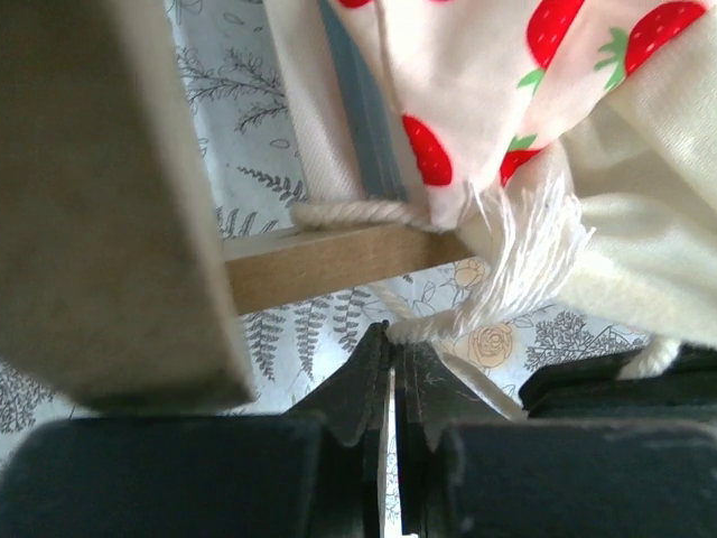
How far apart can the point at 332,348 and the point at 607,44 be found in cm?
17.6

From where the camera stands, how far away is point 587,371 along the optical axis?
10.2 cm

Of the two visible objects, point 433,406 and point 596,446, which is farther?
point 433,406

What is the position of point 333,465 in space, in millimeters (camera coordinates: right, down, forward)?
(-2, 18, 43)

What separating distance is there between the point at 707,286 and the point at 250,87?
20.1 cm

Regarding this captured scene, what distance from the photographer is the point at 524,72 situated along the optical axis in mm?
87

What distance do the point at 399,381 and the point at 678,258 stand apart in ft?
0.193

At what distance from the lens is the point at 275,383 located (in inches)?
8.86

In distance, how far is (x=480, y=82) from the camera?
3.46 inches

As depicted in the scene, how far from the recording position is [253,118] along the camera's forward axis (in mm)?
226

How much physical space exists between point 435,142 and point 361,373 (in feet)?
0.158

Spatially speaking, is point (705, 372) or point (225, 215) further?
point (225, 215)

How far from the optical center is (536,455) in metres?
0.031

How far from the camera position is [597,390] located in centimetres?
9.8

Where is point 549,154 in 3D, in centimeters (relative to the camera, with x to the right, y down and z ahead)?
(3.8, -2.3, 9.2)

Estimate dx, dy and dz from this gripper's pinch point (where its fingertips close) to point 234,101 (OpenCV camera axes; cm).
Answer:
(-6.8, -9.6, 7.6)

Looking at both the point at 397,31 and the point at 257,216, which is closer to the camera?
the point at 397,31

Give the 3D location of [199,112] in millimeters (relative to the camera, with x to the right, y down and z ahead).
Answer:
(-69, -69, 221)

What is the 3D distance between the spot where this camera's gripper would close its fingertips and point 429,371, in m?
0.050

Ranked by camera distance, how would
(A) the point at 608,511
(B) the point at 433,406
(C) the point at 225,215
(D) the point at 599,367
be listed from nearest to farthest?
1. (A) the point at 608,511
2. (B) the point at 433,406
3. (D) the point at 599,367
4. (C) the point at 225,215

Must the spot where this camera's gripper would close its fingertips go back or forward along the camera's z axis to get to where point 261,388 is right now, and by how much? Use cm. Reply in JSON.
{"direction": "forward", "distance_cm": 7.5}

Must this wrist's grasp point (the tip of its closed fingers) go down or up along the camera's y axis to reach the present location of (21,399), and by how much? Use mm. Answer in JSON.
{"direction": "down", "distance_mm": 32}

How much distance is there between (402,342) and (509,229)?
0.136 feet

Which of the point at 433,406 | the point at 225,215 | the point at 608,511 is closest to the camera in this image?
the point at 608,511

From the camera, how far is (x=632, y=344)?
27.1 cm

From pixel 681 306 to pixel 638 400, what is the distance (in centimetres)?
2.1

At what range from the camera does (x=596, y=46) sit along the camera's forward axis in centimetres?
8.8
